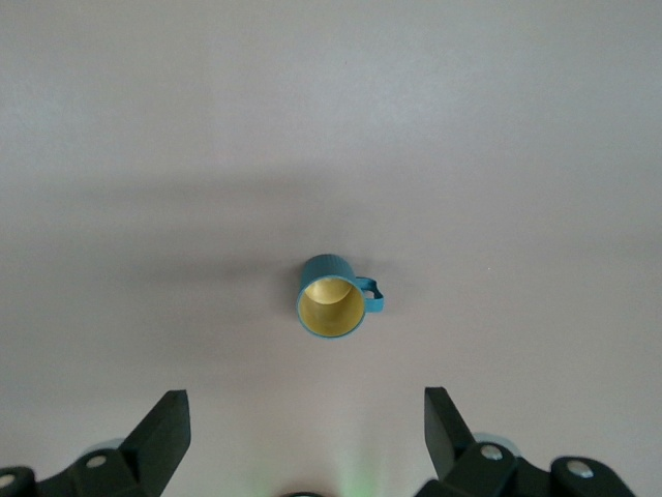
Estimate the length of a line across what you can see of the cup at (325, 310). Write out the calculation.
Actual size ≈ 9.0 cm
Endpoints: (311, 332), (353, 272)
Apparent size = √((353 − 311)² + (332 − 272)²) = 73 px
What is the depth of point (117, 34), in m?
0.46
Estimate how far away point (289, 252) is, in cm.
54.5
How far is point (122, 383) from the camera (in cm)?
58.7
